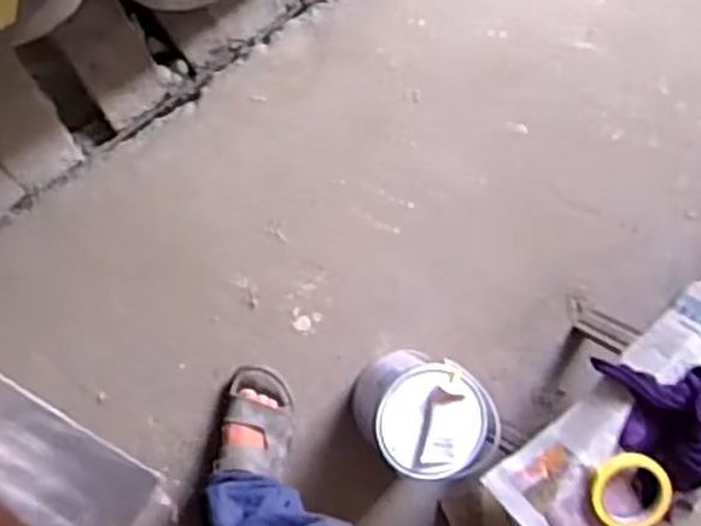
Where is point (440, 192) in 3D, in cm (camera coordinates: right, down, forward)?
(13.8, -10.7, 132.1)

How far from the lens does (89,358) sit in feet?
3.918

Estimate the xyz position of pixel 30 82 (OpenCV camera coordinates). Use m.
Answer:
(-0.452, -0.252, 1.178)

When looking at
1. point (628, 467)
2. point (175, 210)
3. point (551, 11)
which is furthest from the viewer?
point (551, 11)

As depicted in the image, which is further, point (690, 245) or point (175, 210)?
point (690, 245)

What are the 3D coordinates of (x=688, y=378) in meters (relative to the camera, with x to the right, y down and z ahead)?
(0.431, 0.150, 1.086)

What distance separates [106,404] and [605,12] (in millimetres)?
961

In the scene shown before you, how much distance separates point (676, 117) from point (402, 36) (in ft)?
1.564

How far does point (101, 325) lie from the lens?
119.5 centimetres

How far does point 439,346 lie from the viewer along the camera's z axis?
4.320 feet

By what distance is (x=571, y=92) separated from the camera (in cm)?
134.6

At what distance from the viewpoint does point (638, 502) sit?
1076 mm

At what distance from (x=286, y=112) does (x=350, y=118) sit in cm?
9.9

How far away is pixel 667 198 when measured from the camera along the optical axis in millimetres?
1381

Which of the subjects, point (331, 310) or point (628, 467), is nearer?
point (628, 467)

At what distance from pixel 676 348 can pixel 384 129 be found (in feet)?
1.699

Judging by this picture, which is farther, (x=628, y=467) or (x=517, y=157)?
(x=517, y=157)

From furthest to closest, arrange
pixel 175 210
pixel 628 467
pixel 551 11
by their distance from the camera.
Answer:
pixel 551 11 > pixel 175 210 > pixel 628 467

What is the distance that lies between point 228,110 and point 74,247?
0.980 ft

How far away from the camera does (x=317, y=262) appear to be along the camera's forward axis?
126.5 centimetres

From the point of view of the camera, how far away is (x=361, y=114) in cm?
127.1

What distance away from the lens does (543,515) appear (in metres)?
1.070

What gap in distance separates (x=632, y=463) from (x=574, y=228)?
1.412ft
